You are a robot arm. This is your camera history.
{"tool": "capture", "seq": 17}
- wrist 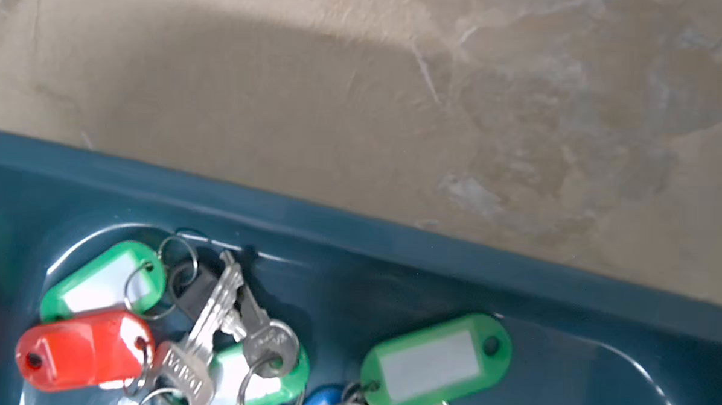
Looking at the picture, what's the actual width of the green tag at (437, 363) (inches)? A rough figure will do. 1
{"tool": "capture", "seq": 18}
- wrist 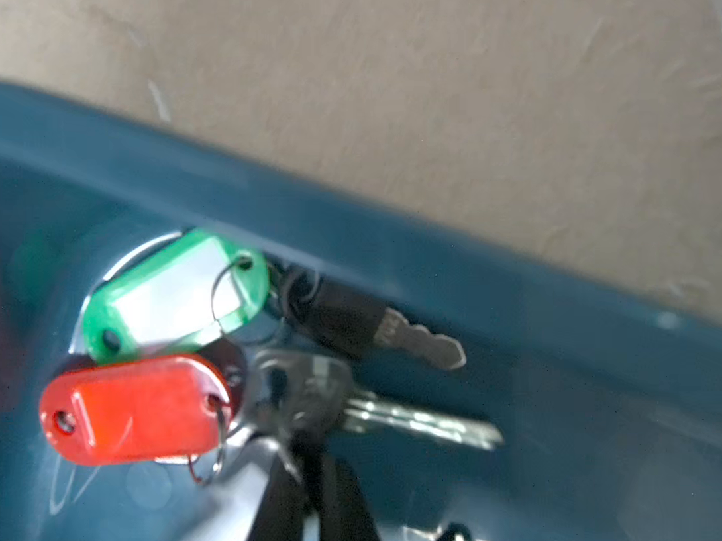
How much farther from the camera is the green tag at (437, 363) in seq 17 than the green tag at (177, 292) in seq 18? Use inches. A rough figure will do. 1
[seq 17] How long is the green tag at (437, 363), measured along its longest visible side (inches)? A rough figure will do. 2
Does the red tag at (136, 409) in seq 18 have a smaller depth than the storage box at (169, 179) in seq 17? no
